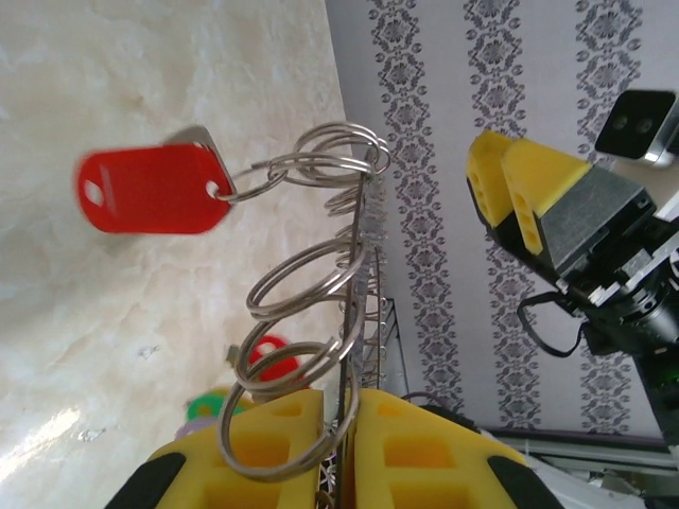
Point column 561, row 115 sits 57 cm from the camera.
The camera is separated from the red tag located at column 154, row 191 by 20 cm.
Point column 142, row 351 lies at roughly 25 cm from the camera.
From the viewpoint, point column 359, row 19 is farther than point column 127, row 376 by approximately 38 cm.
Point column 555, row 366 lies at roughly 70 cm from the camera.
